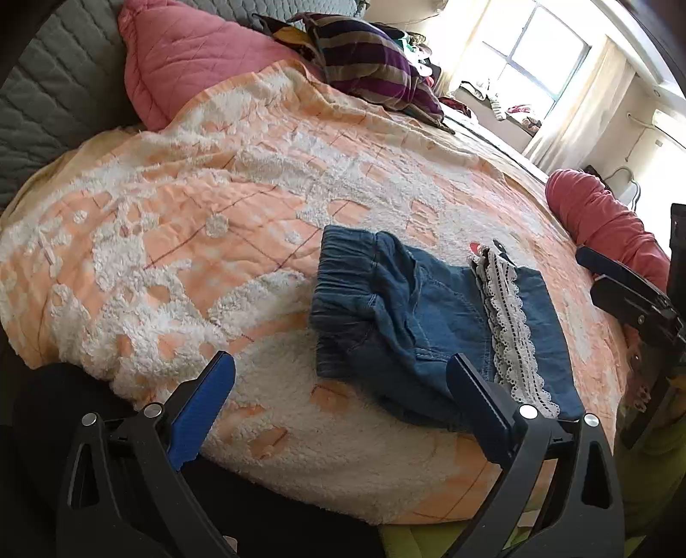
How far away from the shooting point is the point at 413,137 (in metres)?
0.51

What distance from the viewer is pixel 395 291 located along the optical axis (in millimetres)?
164

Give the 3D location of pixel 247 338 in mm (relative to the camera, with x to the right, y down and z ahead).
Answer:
(-60, 36, 160)

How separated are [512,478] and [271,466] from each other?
13.9cm

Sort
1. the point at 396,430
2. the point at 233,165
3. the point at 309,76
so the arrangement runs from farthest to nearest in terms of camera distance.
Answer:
the point at 309,76 > the point at 233,165 > the point at 396,430

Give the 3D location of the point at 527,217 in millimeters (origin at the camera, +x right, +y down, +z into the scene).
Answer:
(491, -172, 553)

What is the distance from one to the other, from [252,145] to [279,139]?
60mm

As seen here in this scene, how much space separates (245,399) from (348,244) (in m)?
0.12

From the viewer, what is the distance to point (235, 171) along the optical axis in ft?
0.94

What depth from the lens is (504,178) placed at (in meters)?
0.63

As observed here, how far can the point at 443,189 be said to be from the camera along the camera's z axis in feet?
1.46

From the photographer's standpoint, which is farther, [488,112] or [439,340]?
[488,112]

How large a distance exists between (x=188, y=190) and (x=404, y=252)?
0.22 metres

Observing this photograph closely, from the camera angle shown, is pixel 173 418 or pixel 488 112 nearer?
pixel 173 418

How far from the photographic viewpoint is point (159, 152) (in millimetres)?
243

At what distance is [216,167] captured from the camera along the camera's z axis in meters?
0.28

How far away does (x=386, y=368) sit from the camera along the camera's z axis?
0.486 feet
